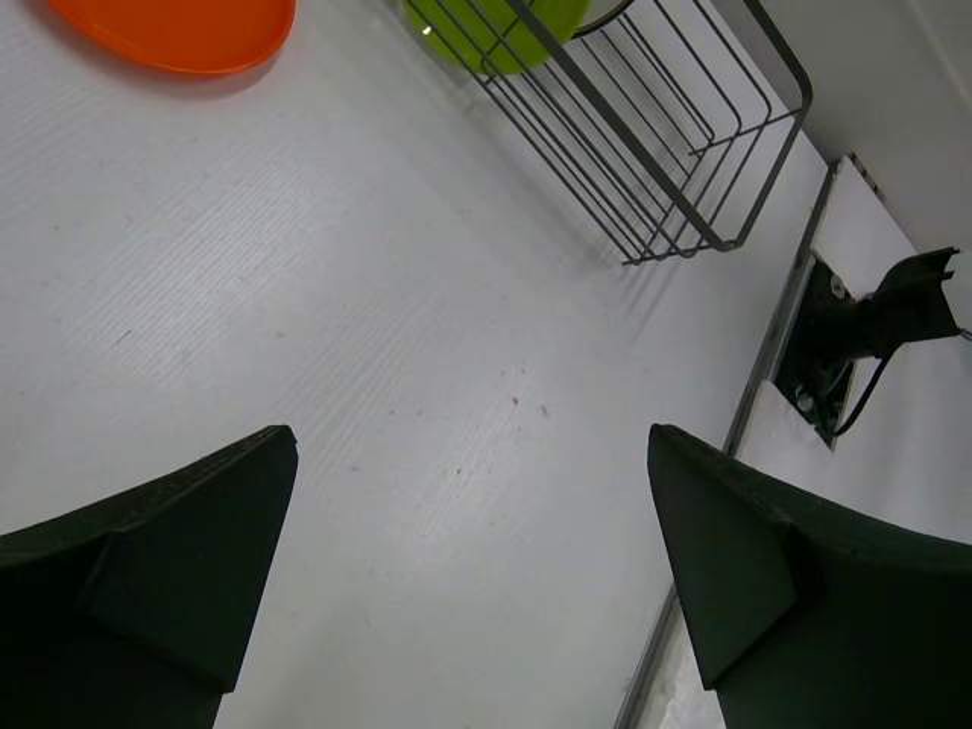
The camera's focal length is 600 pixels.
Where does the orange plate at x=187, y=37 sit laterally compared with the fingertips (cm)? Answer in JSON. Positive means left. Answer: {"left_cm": 17.5}
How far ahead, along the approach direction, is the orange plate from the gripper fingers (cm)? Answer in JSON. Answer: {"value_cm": 29.7}
